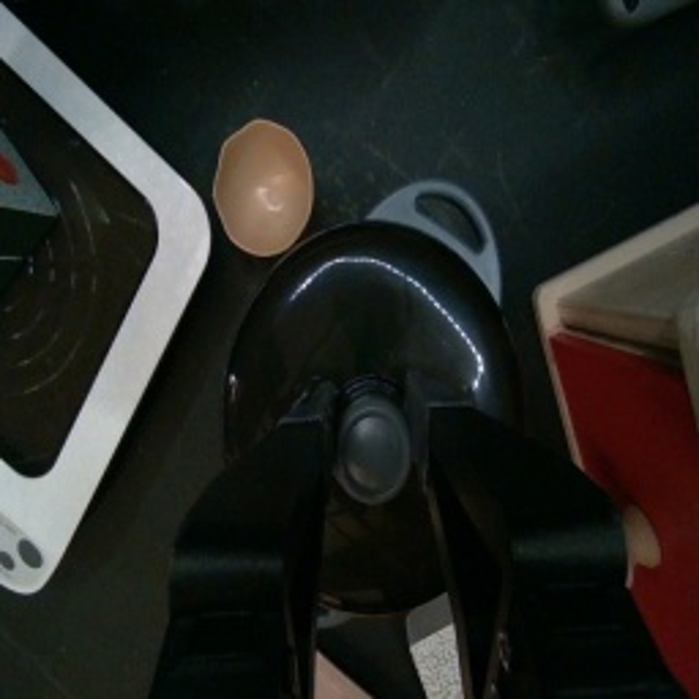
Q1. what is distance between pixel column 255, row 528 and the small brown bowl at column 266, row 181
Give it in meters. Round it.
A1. Close to 0.15 meters.

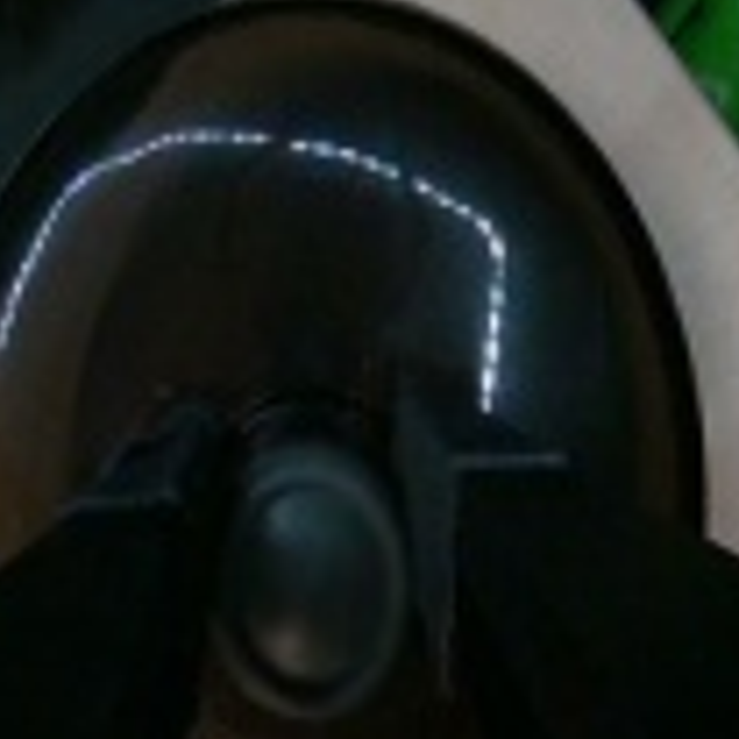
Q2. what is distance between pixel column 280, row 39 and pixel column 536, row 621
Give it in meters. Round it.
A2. Close to 0.07 meters.

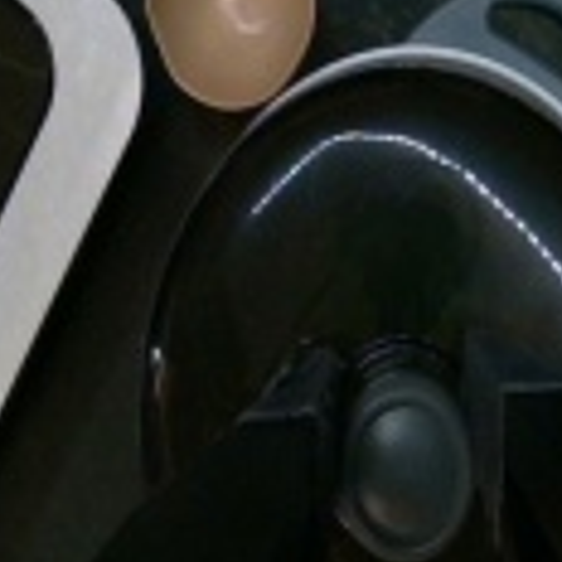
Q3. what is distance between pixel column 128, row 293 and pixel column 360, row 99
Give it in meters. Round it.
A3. Close to 0.12 meters.

